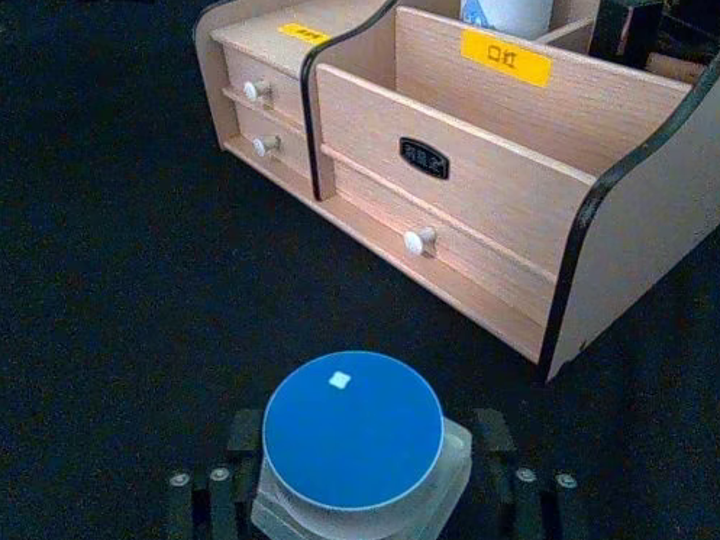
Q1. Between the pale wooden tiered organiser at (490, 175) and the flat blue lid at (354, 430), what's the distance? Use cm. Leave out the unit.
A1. 11.8

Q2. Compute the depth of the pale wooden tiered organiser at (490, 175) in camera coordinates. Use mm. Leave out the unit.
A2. 229

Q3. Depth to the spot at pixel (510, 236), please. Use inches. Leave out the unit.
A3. 9.3

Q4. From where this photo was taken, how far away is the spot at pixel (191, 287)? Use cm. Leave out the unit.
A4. 30.0

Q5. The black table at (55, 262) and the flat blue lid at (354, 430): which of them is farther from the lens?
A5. black table

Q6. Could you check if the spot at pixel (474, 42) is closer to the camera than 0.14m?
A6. No

